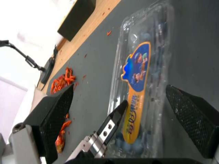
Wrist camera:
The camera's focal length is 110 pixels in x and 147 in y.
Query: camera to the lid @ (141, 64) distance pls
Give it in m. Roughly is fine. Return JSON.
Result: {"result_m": 0.20}
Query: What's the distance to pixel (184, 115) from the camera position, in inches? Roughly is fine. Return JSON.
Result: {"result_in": 4}
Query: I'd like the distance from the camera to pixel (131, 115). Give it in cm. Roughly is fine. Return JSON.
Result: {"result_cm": 19}
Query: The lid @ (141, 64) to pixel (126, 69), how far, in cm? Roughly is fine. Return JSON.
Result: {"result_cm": 3}
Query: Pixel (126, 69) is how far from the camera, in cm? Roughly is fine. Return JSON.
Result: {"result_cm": 22}
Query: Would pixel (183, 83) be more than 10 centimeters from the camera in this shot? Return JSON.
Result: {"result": true}
